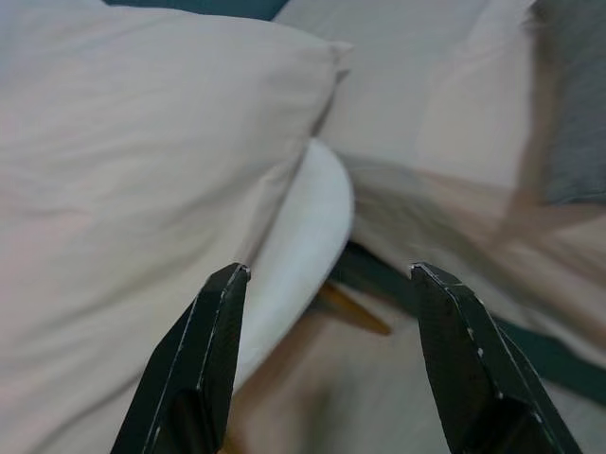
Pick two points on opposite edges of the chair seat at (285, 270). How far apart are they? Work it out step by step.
Actual span ≈ 7.2 cm
Opposite edges: (257, 257), (320, 287)
Span in the image = √((320 - 257)² + (287 - 257)²) = 70 px
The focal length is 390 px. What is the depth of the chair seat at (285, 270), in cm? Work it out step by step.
Depth = focal length × actual span / span in the image = 390 × 7.2 / 70 = 40.1 cm
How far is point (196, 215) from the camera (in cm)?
34.7
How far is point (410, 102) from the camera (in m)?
0.483
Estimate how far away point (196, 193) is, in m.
0.349
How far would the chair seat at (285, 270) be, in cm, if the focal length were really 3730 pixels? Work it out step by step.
Depth = focal length × actual span / span in the image = 3730 × 7.2 / 70 = 383.7 cm
